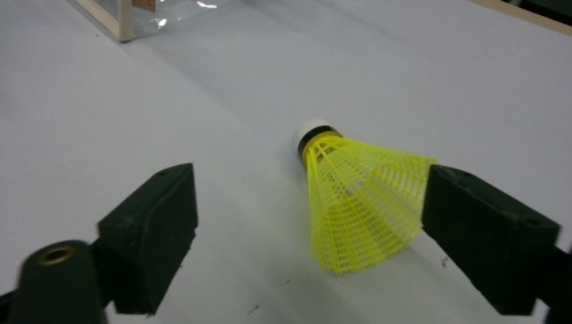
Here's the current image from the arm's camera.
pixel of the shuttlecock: x=358, y=203
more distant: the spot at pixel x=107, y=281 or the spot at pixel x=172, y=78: the spot at pixel x=172, y=78
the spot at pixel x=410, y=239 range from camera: 148mm
